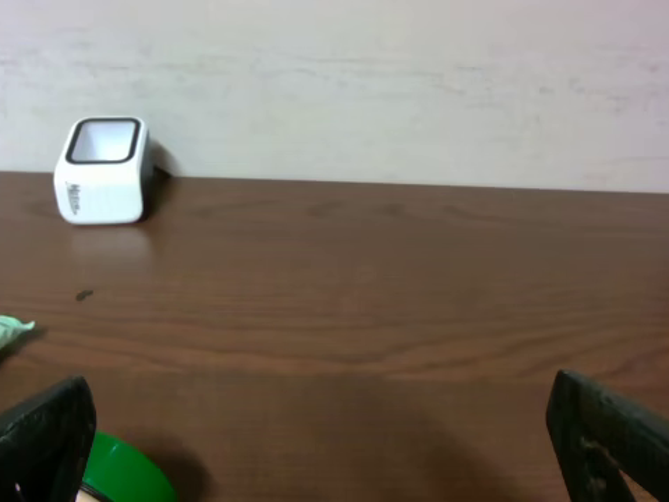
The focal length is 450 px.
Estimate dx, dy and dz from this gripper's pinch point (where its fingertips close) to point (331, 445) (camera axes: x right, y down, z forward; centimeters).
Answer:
(0.3, 8.3, 17.9)

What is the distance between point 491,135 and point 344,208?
0.698 ft

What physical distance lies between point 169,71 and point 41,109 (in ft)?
0.581

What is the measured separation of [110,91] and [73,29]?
7.5 centimetres

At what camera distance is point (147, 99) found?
1.794 feet

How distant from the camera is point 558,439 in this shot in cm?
9.4

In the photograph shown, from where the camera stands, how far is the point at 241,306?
0.379 m

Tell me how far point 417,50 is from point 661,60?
287 millimetres

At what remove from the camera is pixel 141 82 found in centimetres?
53.6

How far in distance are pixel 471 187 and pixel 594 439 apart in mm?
571

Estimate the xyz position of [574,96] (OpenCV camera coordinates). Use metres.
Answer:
(0.293, -0.188, 0.562)

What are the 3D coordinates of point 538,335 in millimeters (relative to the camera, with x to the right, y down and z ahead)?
(164, 68, 372)

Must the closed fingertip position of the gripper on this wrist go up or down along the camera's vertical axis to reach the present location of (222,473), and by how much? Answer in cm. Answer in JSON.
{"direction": "down", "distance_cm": 9.2}

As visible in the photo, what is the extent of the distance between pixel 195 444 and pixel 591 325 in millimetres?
325

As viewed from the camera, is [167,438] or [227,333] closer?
[167,438]

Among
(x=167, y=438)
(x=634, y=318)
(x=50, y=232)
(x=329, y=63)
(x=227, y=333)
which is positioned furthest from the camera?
(x=329, y=63)

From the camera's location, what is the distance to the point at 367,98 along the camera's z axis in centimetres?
55.5

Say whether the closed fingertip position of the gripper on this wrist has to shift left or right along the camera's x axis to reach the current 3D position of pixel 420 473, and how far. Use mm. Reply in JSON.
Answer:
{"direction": "right", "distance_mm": 54}

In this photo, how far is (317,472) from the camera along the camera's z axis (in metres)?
0.258

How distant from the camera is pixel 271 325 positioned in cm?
36.1

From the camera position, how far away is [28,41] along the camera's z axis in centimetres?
50.8

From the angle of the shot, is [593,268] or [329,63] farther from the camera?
[329,63]

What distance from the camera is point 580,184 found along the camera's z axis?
624 mm

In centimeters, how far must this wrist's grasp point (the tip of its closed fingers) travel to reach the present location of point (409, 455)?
20.4

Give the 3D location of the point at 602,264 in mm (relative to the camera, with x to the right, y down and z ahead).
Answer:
(273, 13, 472)

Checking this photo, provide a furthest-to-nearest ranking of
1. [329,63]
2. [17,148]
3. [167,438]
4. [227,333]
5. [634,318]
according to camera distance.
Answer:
1. [17,148]
2. [329,63]
3. [634,318]
4. [227,333]
5. [167,438]
